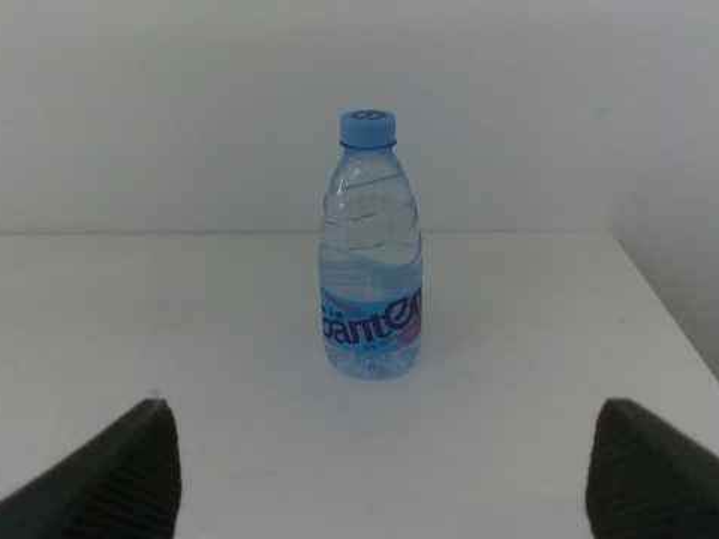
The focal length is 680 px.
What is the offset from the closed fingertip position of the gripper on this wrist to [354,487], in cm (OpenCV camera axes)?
(-0.7, 8.2, 23.7)

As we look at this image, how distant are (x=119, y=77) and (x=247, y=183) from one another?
14.4cm

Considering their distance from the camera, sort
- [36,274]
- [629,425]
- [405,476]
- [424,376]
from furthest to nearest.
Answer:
[36,274]
[424,376]
[405,476]
[629,425]

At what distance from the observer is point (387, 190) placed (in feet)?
1.305

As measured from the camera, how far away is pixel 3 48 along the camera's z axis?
579 millimetres

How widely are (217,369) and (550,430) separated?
21.5 centimetres

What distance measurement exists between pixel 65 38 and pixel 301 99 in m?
0.207

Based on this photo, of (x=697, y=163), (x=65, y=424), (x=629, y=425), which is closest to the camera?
(x=629, y=425)

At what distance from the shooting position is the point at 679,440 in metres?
0.099

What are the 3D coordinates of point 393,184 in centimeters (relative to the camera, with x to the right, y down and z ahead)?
(2.0, -5.0, 40.0)

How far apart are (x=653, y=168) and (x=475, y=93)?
177 mm

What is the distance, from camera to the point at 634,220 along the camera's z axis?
643 millimetres

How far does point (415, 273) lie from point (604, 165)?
28.8 cm

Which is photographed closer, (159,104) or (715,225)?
(159,104)

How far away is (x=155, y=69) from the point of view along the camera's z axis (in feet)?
1.918

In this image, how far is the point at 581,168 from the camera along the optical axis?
0.621 metres

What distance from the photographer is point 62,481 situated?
0.086 meters

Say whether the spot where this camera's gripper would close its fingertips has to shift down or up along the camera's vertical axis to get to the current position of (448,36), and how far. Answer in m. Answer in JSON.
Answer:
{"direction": "up", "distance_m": 0.226}

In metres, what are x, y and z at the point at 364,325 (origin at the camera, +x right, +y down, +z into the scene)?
(0.003, 0.034, 0.414)

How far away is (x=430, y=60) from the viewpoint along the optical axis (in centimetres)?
57.7

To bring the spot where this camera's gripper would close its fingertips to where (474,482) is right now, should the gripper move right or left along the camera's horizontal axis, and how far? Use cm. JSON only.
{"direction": "right", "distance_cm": 5.7}

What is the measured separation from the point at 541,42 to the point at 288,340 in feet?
1.064

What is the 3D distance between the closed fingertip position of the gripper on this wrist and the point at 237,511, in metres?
0.248

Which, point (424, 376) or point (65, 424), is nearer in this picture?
point (65, 424)

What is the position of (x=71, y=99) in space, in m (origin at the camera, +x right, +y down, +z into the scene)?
(-0.257, -0.152, 0.599)

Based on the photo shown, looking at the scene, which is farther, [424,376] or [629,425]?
[424,376]

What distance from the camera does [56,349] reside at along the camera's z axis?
1.550ft
